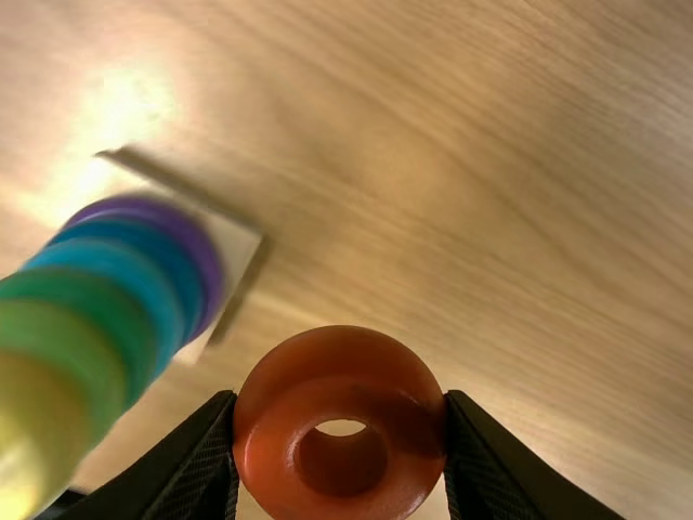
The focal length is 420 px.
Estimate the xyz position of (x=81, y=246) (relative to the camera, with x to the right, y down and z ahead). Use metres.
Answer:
(-0.090, -0.005, 0.146)

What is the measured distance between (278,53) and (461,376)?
0.209 metres

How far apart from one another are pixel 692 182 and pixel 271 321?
9.53 inches

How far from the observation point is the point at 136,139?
8.02 inches

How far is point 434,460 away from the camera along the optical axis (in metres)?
0.085

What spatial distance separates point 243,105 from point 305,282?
0.097 meters

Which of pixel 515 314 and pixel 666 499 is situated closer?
pixel 515 314

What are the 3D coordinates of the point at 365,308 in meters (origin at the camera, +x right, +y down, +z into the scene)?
(0.015, 0.027, 0.242)

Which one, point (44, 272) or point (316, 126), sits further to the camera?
point (316, 126)

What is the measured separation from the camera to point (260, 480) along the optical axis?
0.084m

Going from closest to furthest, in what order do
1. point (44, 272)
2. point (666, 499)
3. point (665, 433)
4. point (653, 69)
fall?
point (44, 272) → point (653, 69) → point (665, 433) → point (666, 499)

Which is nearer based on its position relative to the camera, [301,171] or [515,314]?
[301,171]

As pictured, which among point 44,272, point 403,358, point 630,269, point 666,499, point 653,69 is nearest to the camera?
point 403,358

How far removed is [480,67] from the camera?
0.652ft

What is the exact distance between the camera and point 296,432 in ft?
0.271

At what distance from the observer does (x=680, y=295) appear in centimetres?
24.8

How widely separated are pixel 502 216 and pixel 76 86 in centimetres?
22.1

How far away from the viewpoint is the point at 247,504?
0.292 metres

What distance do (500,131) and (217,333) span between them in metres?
0.189

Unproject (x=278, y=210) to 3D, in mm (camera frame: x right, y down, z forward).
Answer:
(-32, -27, 219)

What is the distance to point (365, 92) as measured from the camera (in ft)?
0.659

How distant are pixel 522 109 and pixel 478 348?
13.7 cm

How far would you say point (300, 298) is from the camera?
0.238 metres
